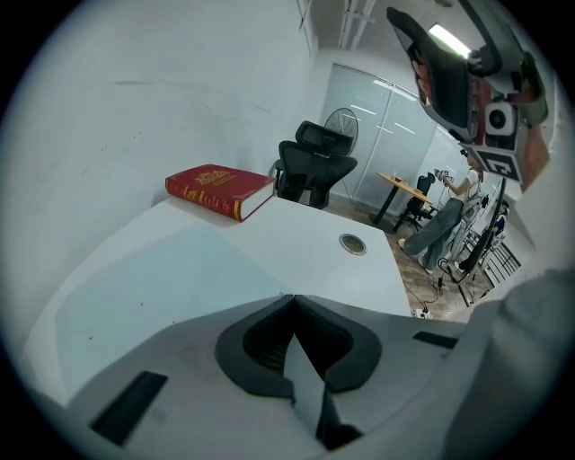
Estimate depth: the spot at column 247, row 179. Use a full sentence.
The distance between the lens and the spot at column 247, row 179 is 0.347 m.
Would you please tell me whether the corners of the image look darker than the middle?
Yes, the corners fade to black, as with a wide fisheye lens.
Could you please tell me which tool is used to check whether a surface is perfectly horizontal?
A spirit level
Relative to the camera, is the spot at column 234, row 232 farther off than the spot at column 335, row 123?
no
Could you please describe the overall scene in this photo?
A gripper is held over a white table in a bright, white-walled room, with a thick red book with gold decoration lying near the table's far edge. Behind the table are a black office chair, a fan and a wooden-topped desk. On the right, a person stands in the background, and part of another gripper-like device with a square black-and-white marker hangs in the upper corner.
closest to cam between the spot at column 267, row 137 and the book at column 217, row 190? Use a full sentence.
Between the spot at column 267, row 137 and the book at column 217, row 190, the one closer to the camera is the book at column 217, row 190.
